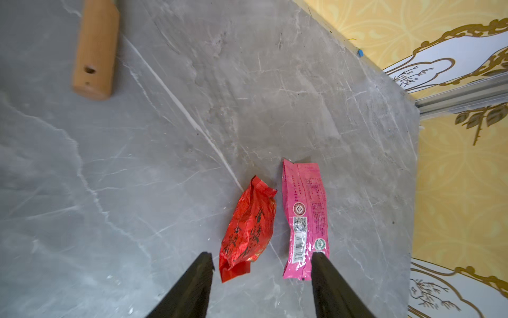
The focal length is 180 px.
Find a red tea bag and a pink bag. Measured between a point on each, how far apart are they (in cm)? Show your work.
Red tea bag: pixel (249, 231), depth ≈ 17.5 cm
Pink bag: pixel (304, 194), depth ≈ 22.2 cm
Offset across the image ≈ 7.0 cm
Depth offset = 22.2 - 17.5 = 4.7 cm
Straight-line distance = √(offset across the image² + depth offset²) = √(7.0² + 4.7²) = 8.4 cm
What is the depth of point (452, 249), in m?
0.377
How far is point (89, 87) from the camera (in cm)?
13.8
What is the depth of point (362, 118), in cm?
33.9
